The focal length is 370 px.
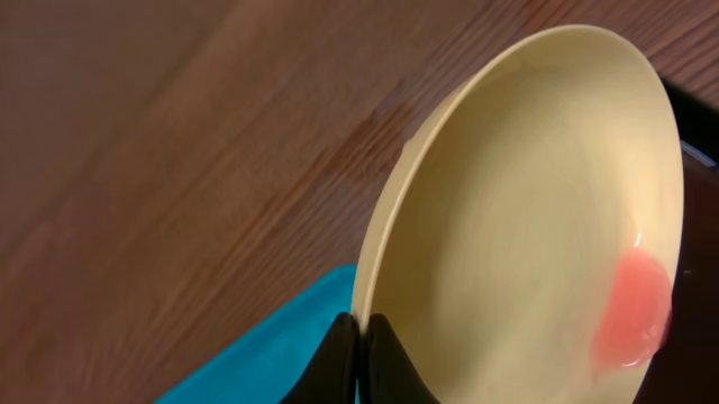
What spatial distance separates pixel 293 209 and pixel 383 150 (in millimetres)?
104

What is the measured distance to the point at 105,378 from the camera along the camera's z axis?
419mm

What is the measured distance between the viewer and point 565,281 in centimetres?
14.9

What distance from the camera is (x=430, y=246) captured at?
113mm

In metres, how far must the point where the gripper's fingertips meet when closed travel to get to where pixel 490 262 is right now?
0.059

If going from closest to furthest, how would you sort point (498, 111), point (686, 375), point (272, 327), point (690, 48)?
point (498, 111), point (686, 375), point (690, 48), point (272, 327)

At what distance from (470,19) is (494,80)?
0.794ft

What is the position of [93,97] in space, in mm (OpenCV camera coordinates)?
(-337, -134, 455)

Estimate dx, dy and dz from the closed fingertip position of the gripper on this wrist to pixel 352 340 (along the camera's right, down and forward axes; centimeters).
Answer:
(-0.1, -0.4, -1.7)

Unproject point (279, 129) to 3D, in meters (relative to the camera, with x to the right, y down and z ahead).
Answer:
(-0.086, -0.077, 0.380)

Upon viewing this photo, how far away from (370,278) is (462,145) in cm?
5.4

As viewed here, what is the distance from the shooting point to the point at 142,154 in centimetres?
47.3

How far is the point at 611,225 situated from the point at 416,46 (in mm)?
236

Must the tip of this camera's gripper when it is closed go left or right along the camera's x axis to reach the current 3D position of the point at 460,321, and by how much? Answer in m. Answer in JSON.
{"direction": "right", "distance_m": 0.034}

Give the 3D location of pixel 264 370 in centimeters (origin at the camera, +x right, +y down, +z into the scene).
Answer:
(-8.7, 15.1, 32.6)

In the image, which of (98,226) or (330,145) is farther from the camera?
(98,226)

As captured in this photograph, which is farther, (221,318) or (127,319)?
(127,319)

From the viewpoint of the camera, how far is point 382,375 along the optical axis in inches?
2.49

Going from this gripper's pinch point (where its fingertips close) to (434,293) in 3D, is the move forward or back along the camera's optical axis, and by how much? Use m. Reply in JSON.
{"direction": "forward", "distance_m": 0.021}

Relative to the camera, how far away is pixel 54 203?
535 mm

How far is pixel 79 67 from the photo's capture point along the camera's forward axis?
421mm

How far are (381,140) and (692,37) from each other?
0.226 m

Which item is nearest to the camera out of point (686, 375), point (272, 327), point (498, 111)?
point (498, 111)

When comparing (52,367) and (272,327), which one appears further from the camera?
(52,367)

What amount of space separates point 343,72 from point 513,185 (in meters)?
0.270

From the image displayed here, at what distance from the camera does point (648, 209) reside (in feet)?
0.525

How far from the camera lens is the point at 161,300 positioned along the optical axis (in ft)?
1.328
